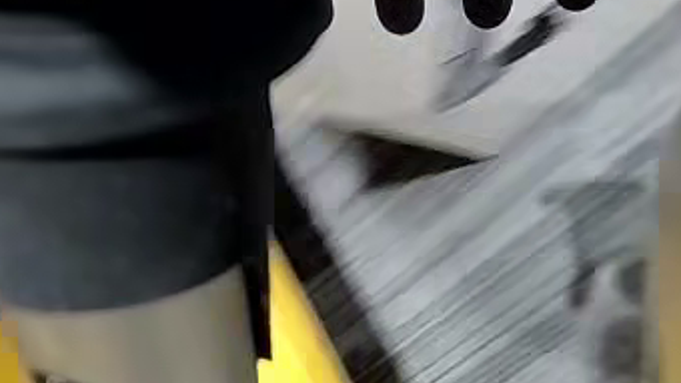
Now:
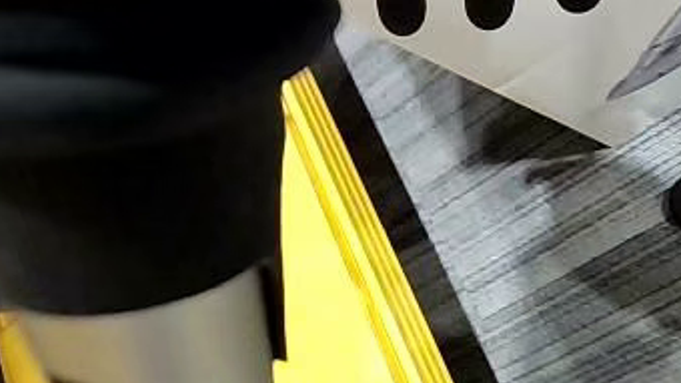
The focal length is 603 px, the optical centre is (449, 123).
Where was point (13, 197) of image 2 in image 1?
on the gripper
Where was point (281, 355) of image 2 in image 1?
on the gripper
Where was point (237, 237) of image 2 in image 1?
on the gripper
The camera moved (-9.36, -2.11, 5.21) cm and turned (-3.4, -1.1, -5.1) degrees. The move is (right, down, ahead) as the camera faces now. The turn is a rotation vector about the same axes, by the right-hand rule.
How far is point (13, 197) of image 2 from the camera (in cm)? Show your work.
In image 1: it moves with the camera, so can't triangulate
Depth: about 5.4 cm
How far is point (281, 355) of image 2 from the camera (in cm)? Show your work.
In image 1: it moves with the camera, so can't triangulate
Depth: about 8.5 cm
